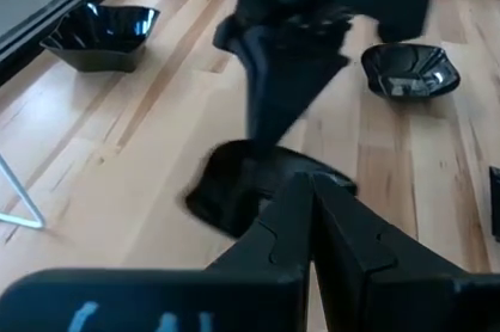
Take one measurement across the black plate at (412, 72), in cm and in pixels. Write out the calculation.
True size ≈ 8.7 cm
Edges: (365, 72), (457, 72)
Size in the image = 457 - 365 = 92 px
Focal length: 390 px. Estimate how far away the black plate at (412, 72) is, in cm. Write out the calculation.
Depth = focal length · true size / size in the image = 390 · 8.7 / 92 = 36.9 cm
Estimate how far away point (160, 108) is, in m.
0.342
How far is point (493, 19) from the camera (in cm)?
50.6
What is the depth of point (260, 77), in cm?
23.0
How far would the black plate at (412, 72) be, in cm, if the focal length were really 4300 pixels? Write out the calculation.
Depth = focal length · true size / size in the image = 4300 · 8.7 / 92 = 406.6 cm
